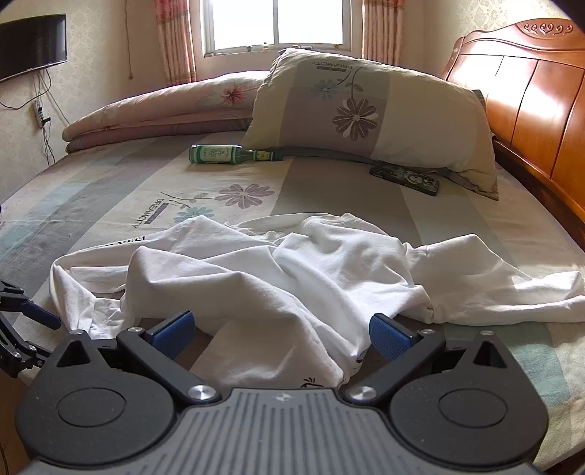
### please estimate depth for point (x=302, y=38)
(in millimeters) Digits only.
1982

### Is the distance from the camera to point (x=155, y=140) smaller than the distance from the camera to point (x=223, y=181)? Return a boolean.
False

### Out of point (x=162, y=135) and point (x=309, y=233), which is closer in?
point (x=309, y=233)

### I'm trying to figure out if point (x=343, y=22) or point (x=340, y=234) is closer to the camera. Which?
point (x=340, y=234)

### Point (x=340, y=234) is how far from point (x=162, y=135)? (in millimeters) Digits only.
946

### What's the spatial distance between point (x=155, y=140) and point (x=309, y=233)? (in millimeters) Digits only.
881

